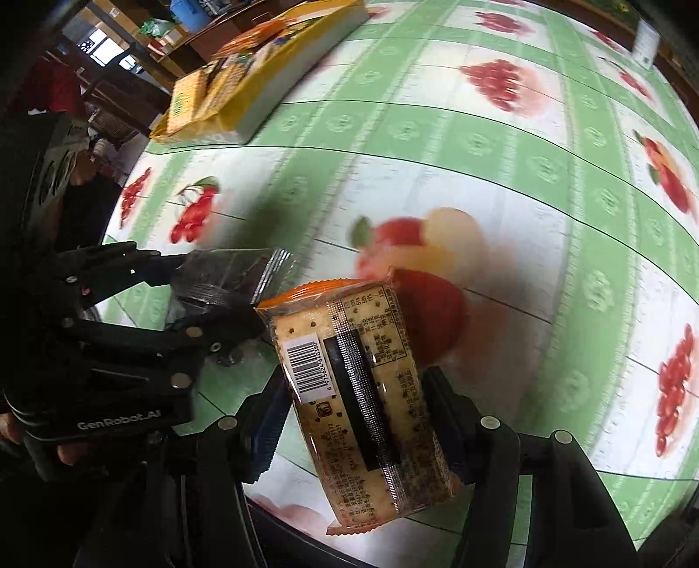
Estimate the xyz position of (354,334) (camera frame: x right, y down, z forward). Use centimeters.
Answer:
(-0.1, 1.3, 10.4)

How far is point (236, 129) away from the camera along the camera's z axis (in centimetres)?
17.0

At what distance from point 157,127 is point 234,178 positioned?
0.631ft

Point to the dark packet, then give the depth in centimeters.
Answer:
(223, 279), 12.3 centimeters

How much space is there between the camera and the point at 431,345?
12.2 cm

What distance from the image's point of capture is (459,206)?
131mm

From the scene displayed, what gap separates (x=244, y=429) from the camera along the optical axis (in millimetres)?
72

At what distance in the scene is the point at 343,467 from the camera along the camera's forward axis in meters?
0.09

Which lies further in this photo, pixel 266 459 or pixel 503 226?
pixel 503 226

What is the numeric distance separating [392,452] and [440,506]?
5.3 centimetres

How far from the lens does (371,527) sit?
0.279 feet

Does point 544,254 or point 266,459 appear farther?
point 544,254

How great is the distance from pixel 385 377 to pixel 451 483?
0.190ft

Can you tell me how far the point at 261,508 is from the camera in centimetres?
11.7

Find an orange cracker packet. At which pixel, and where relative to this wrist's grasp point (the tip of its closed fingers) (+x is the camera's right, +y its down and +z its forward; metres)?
(358, 385), offset (0.000, -0.004, -0.029)

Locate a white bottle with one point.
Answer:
[645, 37]

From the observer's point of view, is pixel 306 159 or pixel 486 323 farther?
pixel 306 159

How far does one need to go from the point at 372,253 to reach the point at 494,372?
86mm

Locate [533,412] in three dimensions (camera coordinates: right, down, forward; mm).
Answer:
(86, 55, 102)

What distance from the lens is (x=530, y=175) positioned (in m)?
0.12
